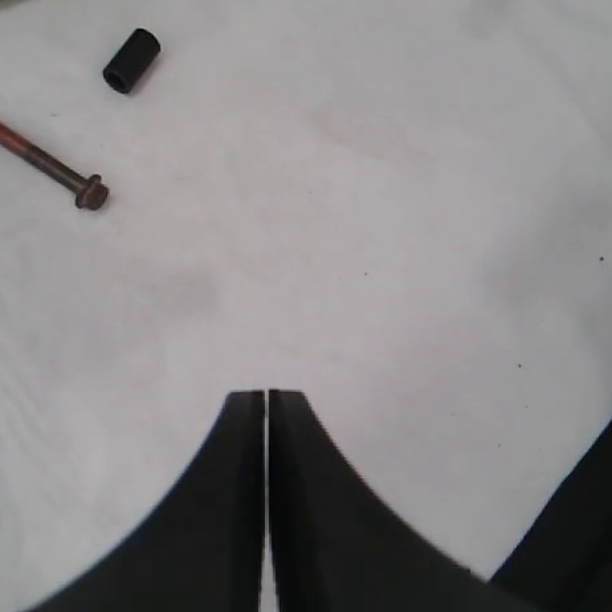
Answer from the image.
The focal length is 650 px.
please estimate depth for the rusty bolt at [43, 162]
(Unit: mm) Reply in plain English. Measured from the camera, the rusty bolt at [43, 162] is 345 millimetres away.
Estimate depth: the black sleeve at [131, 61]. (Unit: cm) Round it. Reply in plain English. From the lens, the black sleeve at [131, 61] is about 37 centimetres away.
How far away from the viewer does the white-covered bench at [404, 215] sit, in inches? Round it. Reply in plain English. From the lens, the white-covered bench at [404, 215] is about 16 inches away.
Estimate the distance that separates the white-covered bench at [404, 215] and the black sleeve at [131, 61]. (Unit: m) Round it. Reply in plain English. In the real scene, the white-covered bench at [404, 215] and the black sleeve at [131, 61] are separated by 0.19 metres, point to point.
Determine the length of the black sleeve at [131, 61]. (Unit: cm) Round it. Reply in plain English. The longest visible dimension of the black sleeve at [131, 61] is 4 centimetres.
